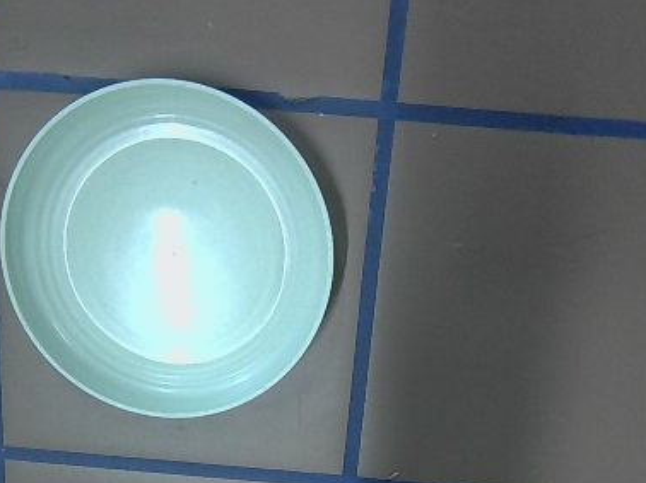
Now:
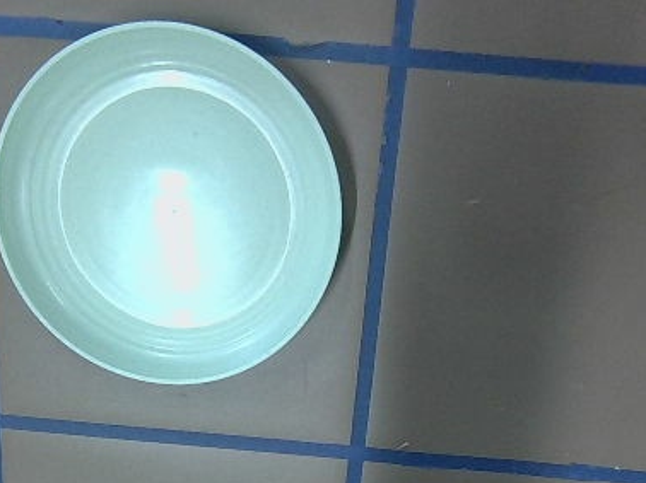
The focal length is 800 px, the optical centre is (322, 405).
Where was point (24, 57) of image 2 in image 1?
[34, 110]
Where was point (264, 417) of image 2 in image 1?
[259, 448]
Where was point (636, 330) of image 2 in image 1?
[614, 365]
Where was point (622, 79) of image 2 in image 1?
[597, 130]
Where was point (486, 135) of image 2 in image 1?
[469, 183]
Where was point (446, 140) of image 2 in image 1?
[432, 187]
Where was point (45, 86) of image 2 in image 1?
[52, 137]
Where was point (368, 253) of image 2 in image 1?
[359, 293]
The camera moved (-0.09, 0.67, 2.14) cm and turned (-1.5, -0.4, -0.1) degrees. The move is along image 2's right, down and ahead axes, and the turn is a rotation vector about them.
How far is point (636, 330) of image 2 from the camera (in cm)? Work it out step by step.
Match in image 1: (614, 365)
Lens distortion: small
Corrected for the turn = (614, 365) rotated by (1.5, 0.4, 0.1) degrees = (621, 344)
Shift in x = 621 − 636 = -15 px
Pixels from centre = 621 − 322 = 299 px
Depth = (focal length × move right − pixels from centre × move ahead) ÷ shift = (800 × (-0.09) − 299 × 2.14) ÷ (-15) = (-72 − 639.86) ÷ (-15) = -711.86 ÷ (-15) = 47.5 cm
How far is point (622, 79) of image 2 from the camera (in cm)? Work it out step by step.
Match in image 1: (597, 130)
Lens distortion: small
Corrected for the turn = (597, 130) rotated by (1.5, 0.4, 0.1) degrees = (606, 106)
Shift in y = 106 − 79 = 27 px
Pixels from centre = 106 − 405 = -299 px
Depth = (focal length × move down − pixels from centre × move ahead) ÷ shift = (800 × 0.67 − (-299) × 2.14) ÷ 27 = (536 − (-639.86)) ÷ 27 = 1175.86 ÷ 27 = 43.6 cm
